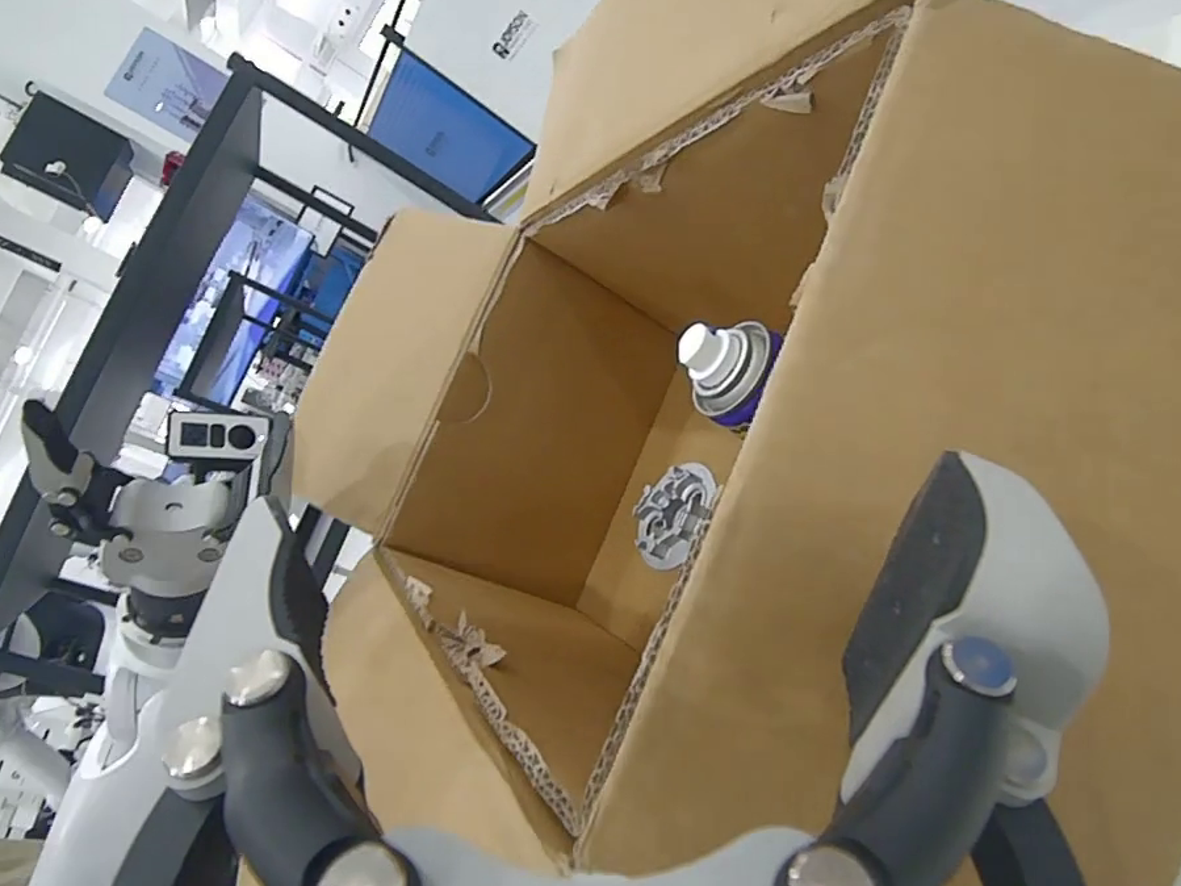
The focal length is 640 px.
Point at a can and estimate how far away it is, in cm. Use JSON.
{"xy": [725, 370], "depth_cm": 25.7}
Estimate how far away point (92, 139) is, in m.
3.067
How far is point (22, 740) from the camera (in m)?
1.130
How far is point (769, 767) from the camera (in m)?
0.144
